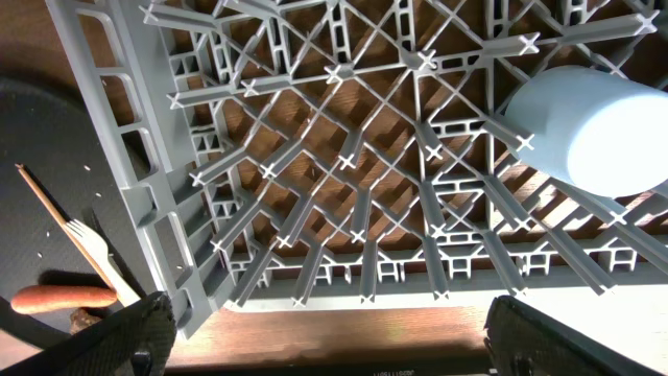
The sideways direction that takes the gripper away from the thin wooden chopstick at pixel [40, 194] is right.
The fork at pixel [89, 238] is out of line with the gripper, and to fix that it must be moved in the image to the right.
